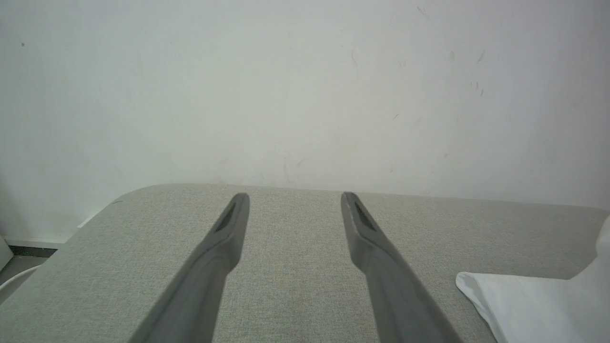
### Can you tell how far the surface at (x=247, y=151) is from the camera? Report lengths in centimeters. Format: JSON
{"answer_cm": 60.5}

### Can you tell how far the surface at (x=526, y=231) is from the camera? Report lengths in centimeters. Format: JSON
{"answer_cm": 36.9}

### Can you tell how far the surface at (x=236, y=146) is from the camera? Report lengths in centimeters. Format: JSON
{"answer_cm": 59.9}

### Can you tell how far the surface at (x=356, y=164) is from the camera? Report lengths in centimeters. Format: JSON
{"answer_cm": 61.5}

